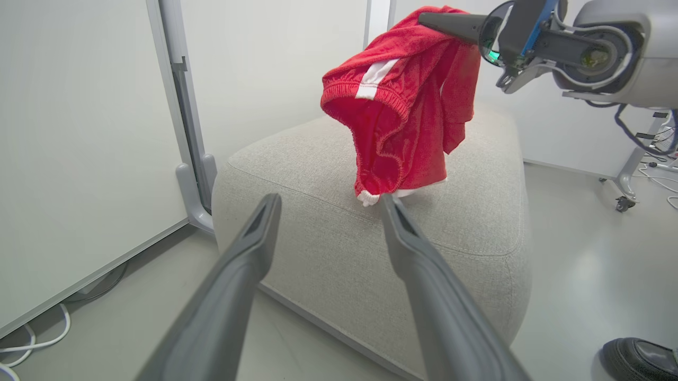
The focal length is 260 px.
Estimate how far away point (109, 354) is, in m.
0.482
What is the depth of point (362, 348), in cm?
44.7
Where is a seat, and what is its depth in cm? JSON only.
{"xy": [328, 249], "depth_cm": 37.6}
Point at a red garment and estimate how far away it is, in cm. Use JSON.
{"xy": [402, 122], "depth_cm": 26.6}
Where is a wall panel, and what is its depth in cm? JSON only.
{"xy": [79, 158], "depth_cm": 48.4}
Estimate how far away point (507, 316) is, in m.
0.301
